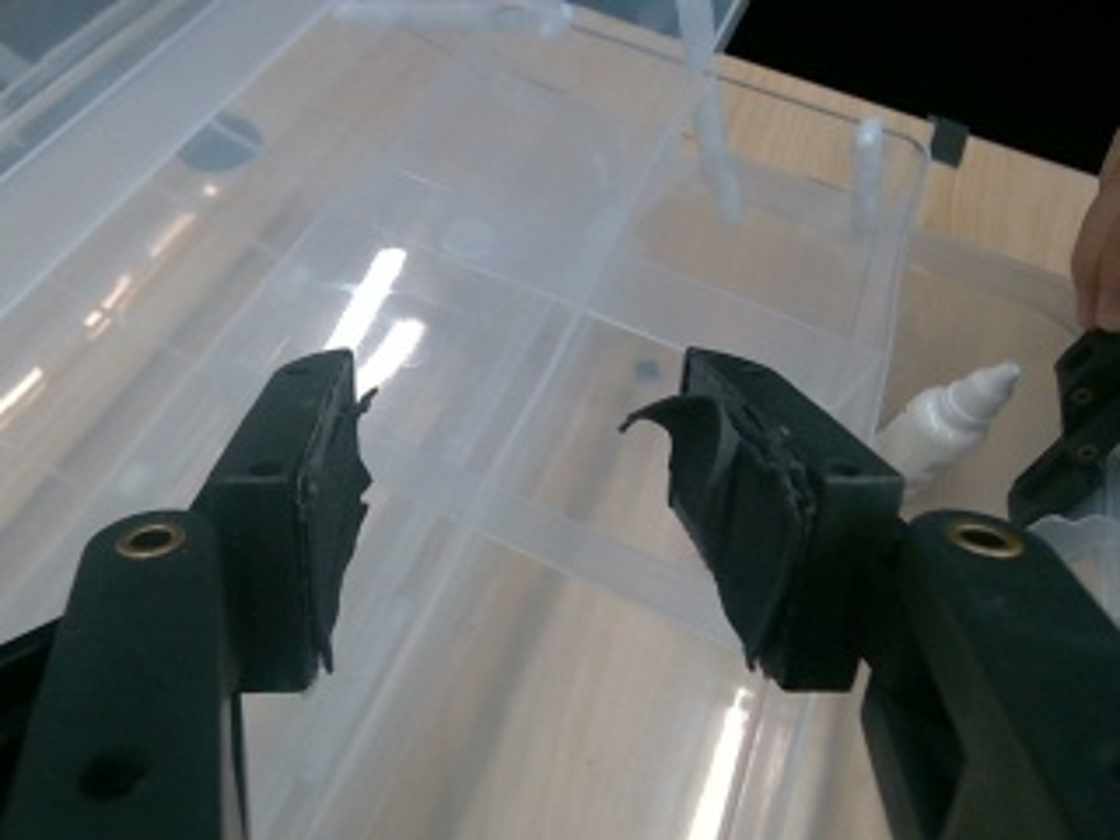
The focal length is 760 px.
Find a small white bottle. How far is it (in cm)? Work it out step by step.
Location: (932, 432)
Endpoints: (929, 390), (976, 446)
Apparent span = √((976 − 929)² + (446 − 390)²) = 73 px
Real span ≈ 2.8 cm
Depth = focal length × real span ÷ apparent span = 760 × 2.8 ÷ 73 = 29.2 cm
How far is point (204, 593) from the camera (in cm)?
6.6
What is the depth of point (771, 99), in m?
0.50
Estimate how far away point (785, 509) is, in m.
0.08
